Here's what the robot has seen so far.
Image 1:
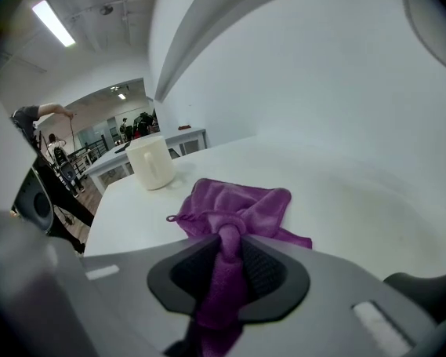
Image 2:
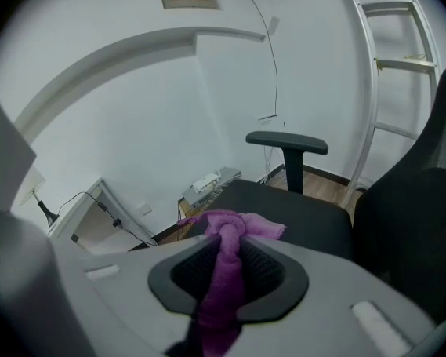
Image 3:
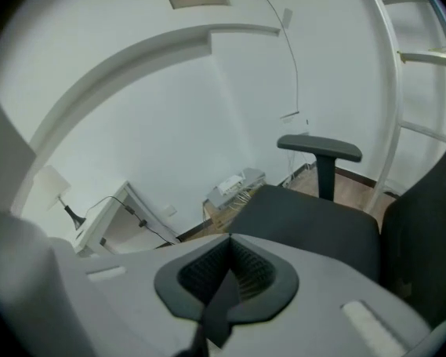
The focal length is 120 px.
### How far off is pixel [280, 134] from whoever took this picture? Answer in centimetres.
92.9 cm

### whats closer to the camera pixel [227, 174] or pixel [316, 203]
pixel [316, 203]

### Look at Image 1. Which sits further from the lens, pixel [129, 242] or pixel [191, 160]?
pixel [191, 160]

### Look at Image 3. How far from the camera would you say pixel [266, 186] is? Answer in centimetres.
44.5 cm

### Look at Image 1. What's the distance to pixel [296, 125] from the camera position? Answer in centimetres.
33.0 cm

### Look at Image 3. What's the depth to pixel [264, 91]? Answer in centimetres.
77.1 cm

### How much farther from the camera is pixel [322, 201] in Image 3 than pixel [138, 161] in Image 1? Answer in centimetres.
11.3 cm

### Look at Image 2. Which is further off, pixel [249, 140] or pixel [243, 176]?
pixel [243, 176]

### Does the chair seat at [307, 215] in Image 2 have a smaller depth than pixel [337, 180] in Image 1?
nope

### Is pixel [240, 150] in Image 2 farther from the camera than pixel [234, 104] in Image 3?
yep

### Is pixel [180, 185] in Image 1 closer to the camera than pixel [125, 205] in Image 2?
yep

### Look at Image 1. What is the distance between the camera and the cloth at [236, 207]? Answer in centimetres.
13.4 cm

